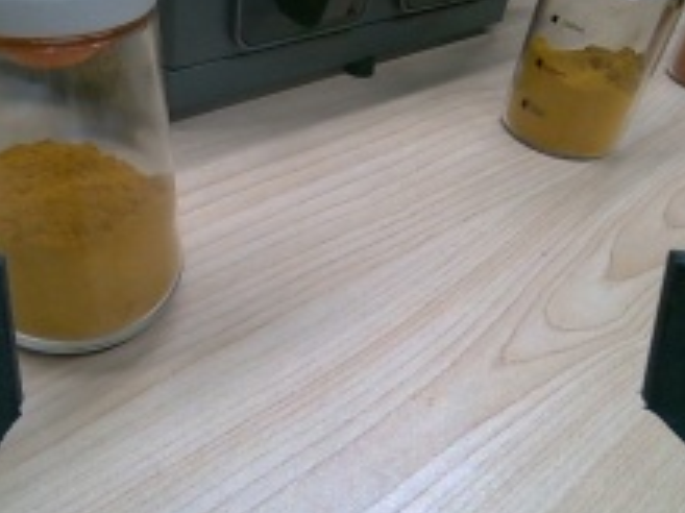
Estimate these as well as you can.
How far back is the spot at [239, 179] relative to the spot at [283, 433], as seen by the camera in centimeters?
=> approximately 9.5 centimetres
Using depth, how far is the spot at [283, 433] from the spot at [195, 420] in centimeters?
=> approximately 2.5 centimetres
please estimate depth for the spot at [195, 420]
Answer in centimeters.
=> approximately 18.9 centimetres
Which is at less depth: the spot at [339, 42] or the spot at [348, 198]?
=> the spot at [348, 198]
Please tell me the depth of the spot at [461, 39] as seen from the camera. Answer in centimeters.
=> approximately 44.5 centimetres
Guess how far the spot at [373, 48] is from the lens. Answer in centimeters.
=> approximately 38.1 centimetres
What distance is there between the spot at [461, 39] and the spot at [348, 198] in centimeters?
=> approximately 20.8 centimetres
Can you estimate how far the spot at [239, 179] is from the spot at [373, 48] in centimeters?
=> approximately 14.1 centimetres
